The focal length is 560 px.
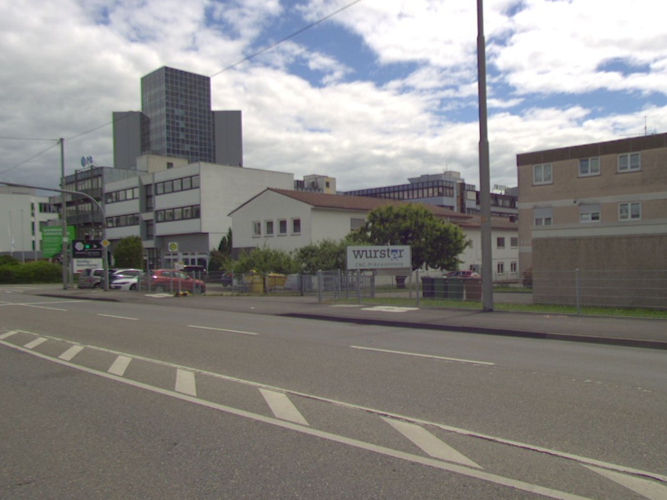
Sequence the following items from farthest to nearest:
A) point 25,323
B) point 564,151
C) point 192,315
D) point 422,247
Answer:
point 422,247
point 564,151
point 192,315
point 25,323

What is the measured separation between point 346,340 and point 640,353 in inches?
212

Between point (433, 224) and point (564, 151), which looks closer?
point (564, 151)

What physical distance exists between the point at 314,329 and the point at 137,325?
521 cm

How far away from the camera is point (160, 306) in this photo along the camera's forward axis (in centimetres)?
2353

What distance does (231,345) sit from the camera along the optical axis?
1078cm

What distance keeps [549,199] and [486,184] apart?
23771mm

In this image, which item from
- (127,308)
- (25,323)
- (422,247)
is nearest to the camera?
(25,323)

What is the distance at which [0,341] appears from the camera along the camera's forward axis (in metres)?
12.2

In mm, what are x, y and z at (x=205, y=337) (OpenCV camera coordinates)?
(-2784, 1855, 12380)

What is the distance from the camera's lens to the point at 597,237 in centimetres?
1827

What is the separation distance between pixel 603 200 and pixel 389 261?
59.9 feet

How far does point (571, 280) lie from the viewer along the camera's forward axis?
1893 centimetres

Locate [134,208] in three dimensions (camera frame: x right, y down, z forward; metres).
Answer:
(-27.26, -5.48, 78.89)

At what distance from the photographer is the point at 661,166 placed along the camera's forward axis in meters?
31.4

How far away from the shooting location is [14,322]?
17.4 metres

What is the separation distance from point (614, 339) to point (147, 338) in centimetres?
946

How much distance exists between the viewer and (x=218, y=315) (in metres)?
18.5

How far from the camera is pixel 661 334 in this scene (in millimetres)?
10011

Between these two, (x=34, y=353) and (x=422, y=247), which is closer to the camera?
(x=34, y=353)

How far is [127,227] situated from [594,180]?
65280 millimetres

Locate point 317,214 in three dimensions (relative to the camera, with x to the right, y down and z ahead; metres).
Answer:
(-1.22, -2.83, 45.76)

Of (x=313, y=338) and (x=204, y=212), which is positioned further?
(x=204, y=212)
